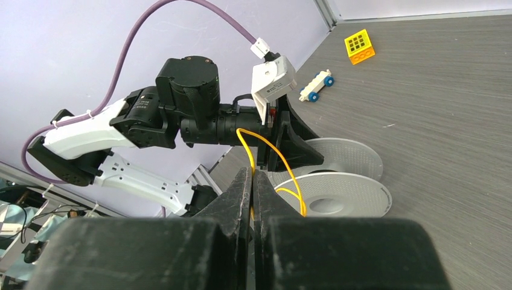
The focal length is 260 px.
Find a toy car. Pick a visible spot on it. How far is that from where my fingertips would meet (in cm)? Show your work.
Where the fingertips would meet: pixel (252, 175), depth ≈ 14.9 cm
Toy car: pixel (322, 80), depth ≈ 75.0 cm
Forward = object depth − fingertip depth = 75.0 − 14.9 = 60.1 cm
Right of the fingertips ≈ 19.0 cm
Down from the fingertips ≈ -20.6 cm
Straight-line distance = √(forward² + right² + down²) = √(60.1² + 19.0² + (-20.6)²) = 66.3 cm
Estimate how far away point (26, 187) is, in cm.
69.0
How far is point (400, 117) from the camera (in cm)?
55.6
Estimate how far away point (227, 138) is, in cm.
34.8
